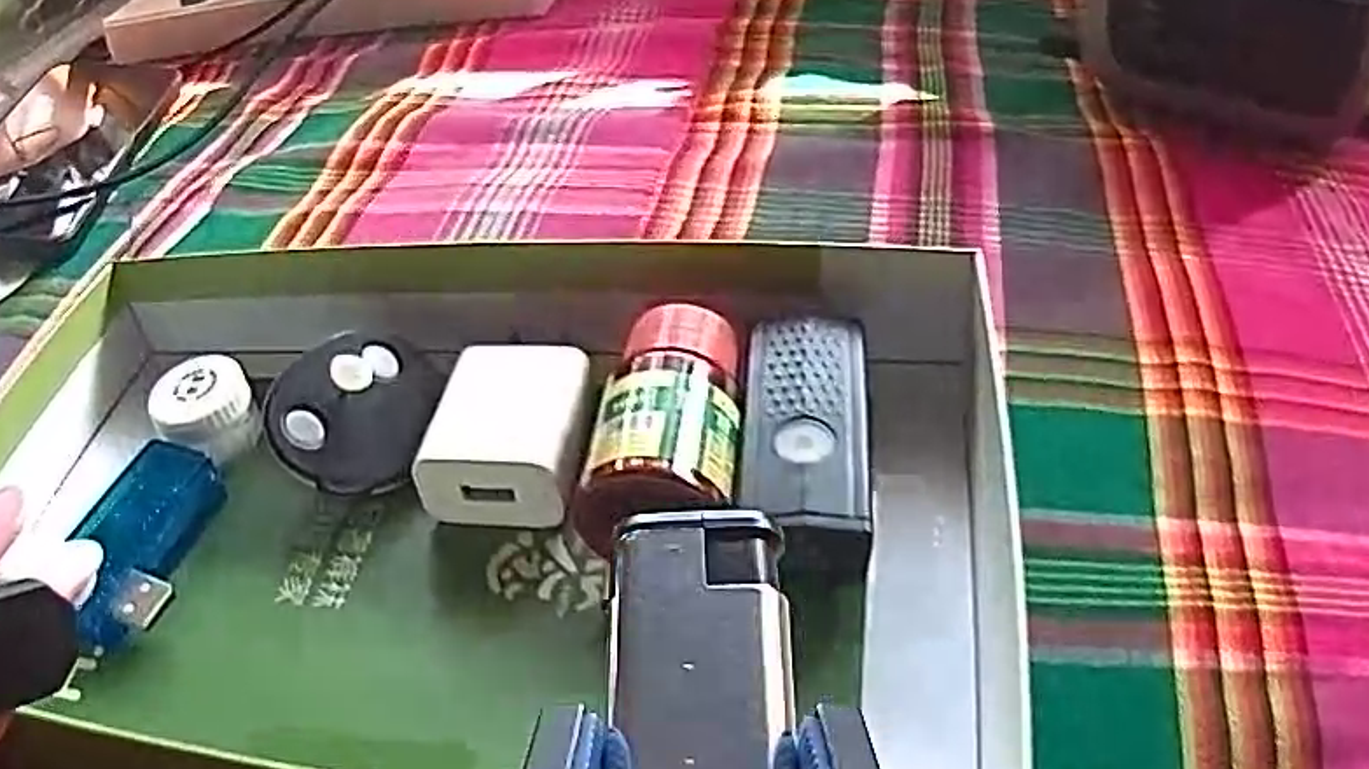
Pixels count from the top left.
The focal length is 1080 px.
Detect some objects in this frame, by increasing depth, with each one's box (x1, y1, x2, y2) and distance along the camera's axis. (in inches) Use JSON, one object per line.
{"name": "brown bottle", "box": [572, 302, 741, 556], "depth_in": 8.2}
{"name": "gray remote control", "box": [736, 316, 872, 580], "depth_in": 8.3}
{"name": "white power adapter", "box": [411, 344, 591, 528], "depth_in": 8.9}
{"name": "black round object", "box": [262, 332, 444, 498], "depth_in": 9.5}
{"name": "white bottle cap", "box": [147, 355, 259, 467], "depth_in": 9.7}

